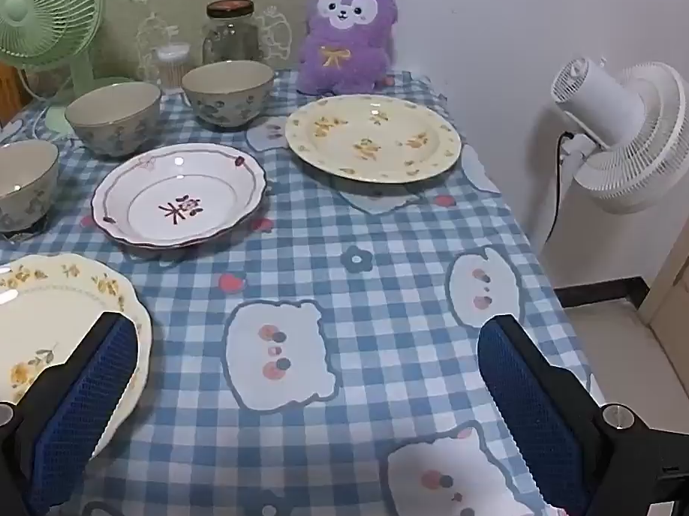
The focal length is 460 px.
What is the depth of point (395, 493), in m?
0.23
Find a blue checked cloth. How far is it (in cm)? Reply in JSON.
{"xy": [386, 488], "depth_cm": 23.8}
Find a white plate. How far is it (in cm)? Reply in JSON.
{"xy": [169, 196], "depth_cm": 47.7}
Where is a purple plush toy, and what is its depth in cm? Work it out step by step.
Pixel: (353, 10)
Endpoints: (308, 21), (389, 36)
Span in pixels = √((389 - 308)² + (36 - 21)²) = 82 px
Actual span ≈ 12.3 cm
Depth = focal length × actual span / span in pixels = 460 × 12.3 / 82 = 69.0 cm
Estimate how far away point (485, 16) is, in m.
0.73
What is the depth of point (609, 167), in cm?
65.7
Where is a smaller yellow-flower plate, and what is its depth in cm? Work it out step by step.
Pixel: (353, 136)
Endpoints: (286, 134), (461, 143)
Span in pixels = √((461 - 286)² + (143 - 134)²) = 175 px
Actual span ≈ 20.5 cm
Depth = focal length × actual span / span in pixels = 460 × 20.5 / 175 = 53.9 cm
